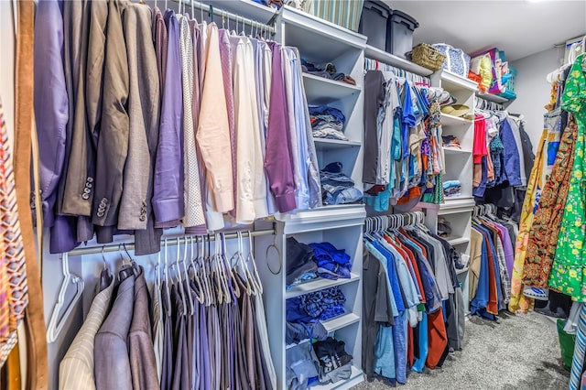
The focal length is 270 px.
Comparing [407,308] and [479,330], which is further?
[479,330]

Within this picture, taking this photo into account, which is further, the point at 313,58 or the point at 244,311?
the point at 313,58

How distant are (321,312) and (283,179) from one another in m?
0.94

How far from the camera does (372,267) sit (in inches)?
64.1

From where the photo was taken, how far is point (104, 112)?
2.39ft

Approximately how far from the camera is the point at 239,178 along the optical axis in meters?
1.00

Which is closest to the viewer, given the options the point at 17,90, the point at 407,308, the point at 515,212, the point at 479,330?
the point at 17,90

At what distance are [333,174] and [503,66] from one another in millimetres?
2470

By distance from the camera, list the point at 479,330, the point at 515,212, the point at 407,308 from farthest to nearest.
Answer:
the point at 515,212 > the point at 479,330 > the point at 407,308

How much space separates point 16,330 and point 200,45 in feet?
3.20

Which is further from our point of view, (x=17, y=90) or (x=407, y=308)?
(x=407, y=308)

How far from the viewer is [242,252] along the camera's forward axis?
146 cm

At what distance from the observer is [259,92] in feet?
3.64

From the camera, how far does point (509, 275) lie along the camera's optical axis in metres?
2.39

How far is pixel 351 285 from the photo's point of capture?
5.51 ft

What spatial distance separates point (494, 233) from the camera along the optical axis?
95.0 inches

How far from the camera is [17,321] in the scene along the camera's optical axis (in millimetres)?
386

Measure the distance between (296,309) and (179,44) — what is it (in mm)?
1426

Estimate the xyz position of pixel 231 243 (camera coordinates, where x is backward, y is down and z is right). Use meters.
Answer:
(-1.51, 0.27, -0.35)

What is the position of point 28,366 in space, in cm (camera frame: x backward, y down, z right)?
(-48, 31, -47)

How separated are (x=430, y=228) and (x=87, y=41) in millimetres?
2297

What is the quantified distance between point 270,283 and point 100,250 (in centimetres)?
80

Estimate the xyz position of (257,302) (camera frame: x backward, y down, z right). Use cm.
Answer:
(-130, 52, -17)
